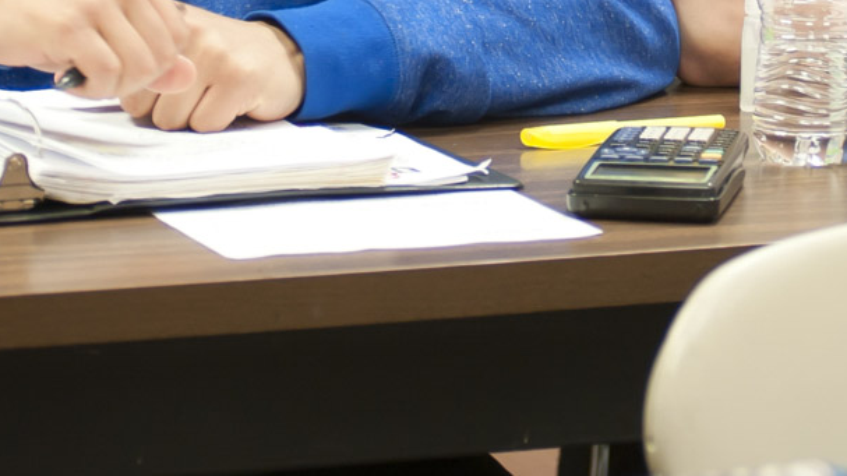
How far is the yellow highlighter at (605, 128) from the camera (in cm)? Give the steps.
Opposite edges: (520, 140), (725, 124)
Physical span ≈ 12.4 cm
Span in pixels = √((725 - 520)² + (140 - 124)²) = 206 px
Focal length ≈ 6600 px
Distance from the camera = focal length · physical span / span in pixels = 6600 · 12.4 / 206 = 397.3 cm
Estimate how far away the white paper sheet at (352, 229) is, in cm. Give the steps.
Opposite edges: (190, 237), (569, 215)
Physical span ≈ 21.8 cm
Span in pixels = √((569 - 190)² + (237 - 215)²) = 380 px
Distance from the camera = focal length · physical span / span in pixels = 6600 · 21.8 / 380 = 378.6 cm
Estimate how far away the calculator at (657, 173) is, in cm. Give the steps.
Opposite edges: (575, 178), (743, 183)
Physical span ≈ 9.8 cm
Span in pixels = √((743 - 575)² + (183 - 178)²) = 168 px
Distance from the camera = focal length · physical span / span in pixels = 6600 · 9.8 / 168 = 385.0 cm
